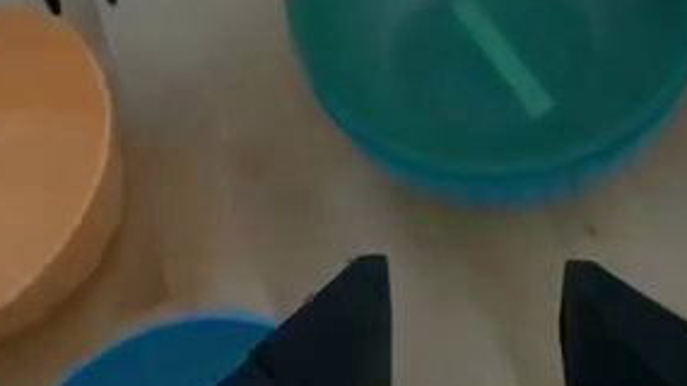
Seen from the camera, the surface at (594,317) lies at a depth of 86 millimeters.
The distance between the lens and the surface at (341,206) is 373 millimeters.
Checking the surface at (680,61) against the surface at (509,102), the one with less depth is the surface at (680,61).
